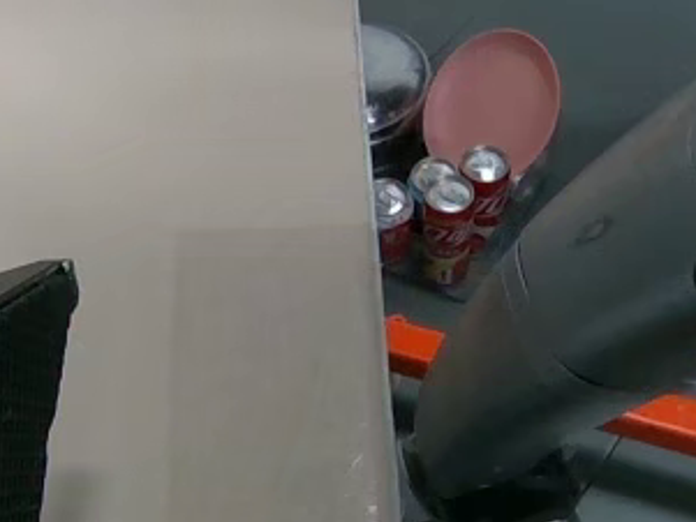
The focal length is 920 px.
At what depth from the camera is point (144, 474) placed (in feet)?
0.422

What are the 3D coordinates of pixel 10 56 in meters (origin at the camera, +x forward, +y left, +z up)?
(0.184, 0.069, 0.042)

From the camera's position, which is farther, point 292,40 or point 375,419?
point 292,40

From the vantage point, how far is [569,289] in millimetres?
410

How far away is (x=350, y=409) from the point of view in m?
0.133

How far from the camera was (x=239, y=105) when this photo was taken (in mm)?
174

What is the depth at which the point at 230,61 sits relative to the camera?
0.181m

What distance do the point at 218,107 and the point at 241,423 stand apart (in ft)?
0.221

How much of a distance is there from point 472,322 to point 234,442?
374mm

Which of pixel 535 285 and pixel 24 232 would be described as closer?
pixel 24 232

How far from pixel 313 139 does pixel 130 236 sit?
3.8cm

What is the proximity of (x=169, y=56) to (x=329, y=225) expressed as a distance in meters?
0.056

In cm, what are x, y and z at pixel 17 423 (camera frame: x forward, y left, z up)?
(8.3, 3.0, -1.5)

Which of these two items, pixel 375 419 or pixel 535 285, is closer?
pixel 375 419

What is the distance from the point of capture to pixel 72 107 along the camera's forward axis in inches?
6.88

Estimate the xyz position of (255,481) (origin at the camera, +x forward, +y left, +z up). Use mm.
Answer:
(127, 13, -30)

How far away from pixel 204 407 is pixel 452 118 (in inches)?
41.84

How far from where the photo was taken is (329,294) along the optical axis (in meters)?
0.146

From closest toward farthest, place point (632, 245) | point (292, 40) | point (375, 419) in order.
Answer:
point (375, 419) → point (292, 40) → point (632, 245)

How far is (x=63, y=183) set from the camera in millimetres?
163

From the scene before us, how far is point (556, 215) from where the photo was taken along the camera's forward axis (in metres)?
0.428

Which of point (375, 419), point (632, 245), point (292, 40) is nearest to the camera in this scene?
point (375, 419)
